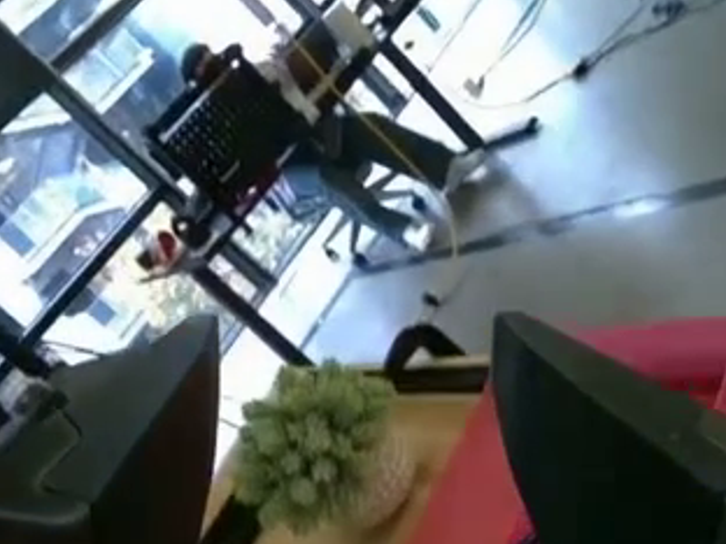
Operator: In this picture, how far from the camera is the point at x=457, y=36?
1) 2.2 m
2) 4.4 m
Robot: 2) 4.4 m
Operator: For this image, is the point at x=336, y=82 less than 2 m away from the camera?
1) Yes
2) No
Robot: 2) No
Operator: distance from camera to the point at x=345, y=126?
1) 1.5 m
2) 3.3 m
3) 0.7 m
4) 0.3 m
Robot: 2) 3.3 m
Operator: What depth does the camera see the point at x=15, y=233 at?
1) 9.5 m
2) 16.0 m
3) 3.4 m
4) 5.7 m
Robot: 3) 3.4 m
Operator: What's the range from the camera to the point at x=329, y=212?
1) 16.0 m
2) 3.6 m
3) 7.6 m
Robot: 2) 3.6 m
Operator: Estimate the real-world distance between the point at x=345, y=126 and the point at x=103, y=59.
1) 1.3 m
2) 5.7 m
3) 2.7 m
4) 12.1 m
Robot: 1) 1.3 m
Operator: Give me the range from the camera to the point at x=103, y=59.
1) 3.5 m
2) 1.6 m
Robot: 1) 3.5 m
